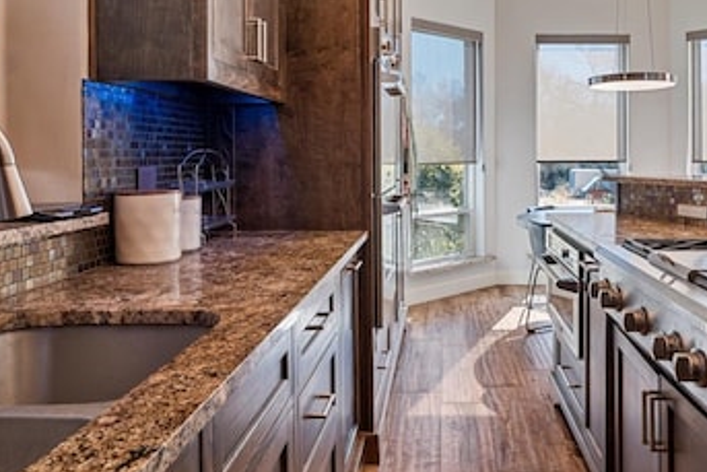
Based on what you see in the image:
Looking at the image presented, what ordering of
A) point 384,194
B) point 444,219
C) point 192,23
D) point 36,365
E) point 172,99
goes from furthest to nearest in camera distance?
1. point 444,219
2. point 384,194
3. point 172,99
4. point 192,23
5. point 36,365

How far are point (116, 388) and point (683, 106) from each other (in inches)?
217

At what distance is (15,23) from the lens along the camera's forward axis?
175cm

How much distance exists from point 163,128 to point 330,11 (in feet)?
2.50

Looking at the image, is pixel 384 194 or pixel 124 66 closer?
pixel 124 66

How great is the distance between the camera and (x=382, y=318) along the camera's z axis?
8.78ft

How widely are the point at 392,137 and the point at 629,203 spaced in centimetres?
125

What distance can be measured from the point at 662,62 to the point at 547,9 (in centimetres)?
121

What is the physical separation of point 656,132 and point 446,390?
3.60 m

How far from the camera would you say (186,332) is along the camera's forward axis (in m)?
1.29

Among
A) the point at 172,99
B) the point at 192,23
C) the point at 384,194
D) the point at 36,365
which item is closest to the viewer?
the point at 36,365

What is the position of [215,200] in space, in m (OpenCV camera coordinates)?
(-0.51, -0.14, 2.46)

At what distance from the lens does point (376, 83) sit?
7.87 feet

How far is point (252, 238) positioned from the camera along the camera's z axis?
2.32 meters

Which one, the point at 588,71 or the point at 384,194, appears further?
the point at 588,71

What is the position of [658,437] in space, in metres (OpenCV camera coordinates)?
(0.75, 0.49, 1.49)

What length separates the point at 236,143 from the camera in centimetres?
252

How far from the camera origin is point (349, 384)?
2312 millimetres

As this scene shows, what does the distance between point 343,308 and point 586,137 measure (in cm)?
430

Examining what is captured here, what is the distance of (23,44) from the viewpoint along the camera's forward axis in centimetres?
176

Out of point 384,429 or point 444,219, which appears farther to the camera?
point 444,219

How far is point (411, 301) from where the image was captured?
5.13m

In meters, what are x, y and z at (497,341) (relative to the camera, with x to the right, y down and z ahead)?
(0.98, 0.69, 4.14)
